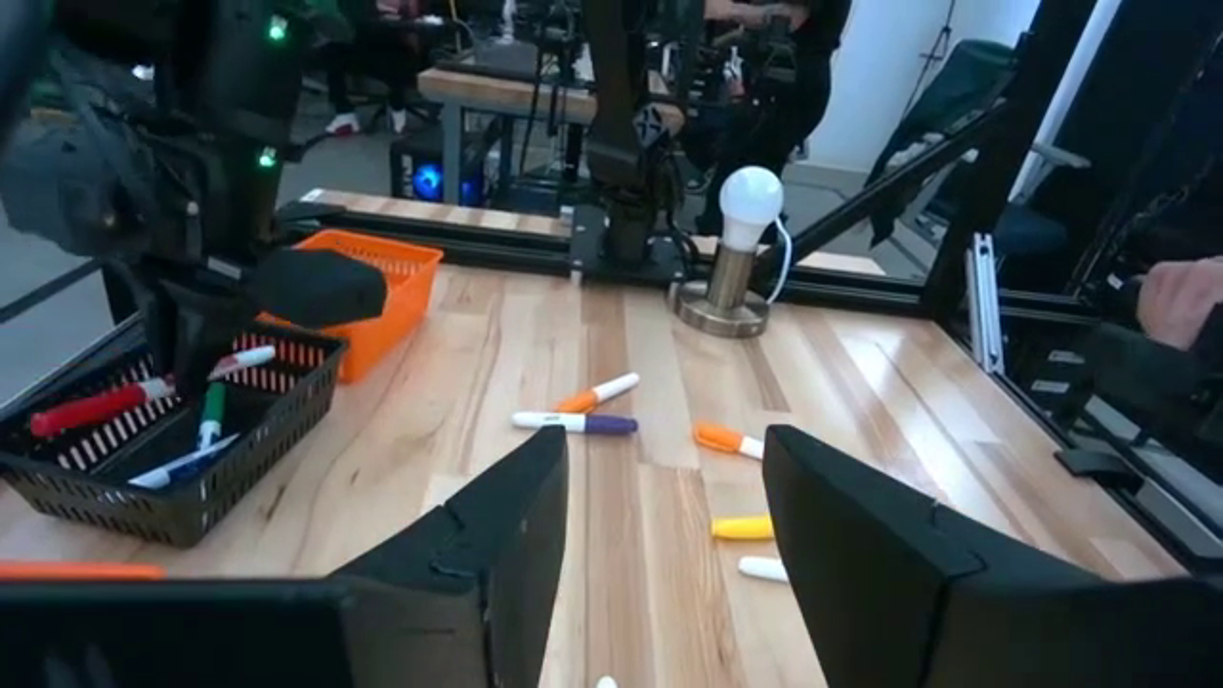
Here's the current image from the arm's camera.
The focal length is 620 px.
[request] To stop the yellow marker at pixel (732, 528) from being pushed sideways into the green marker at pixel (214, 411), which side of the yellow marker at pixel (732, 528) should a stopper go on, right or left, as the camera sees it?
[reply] Left
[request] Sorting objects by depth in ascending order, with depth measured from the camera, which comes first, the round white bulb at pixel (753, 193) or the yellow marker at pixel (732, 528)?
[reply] The yellow marker
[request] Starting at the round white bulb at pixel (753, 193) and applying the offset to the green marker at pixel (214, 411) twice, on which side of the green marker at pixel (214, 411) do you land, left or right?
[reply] Left
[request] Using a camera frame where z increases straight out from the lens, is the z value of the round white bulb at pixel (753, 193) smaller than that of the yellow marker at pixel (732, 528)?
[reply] No
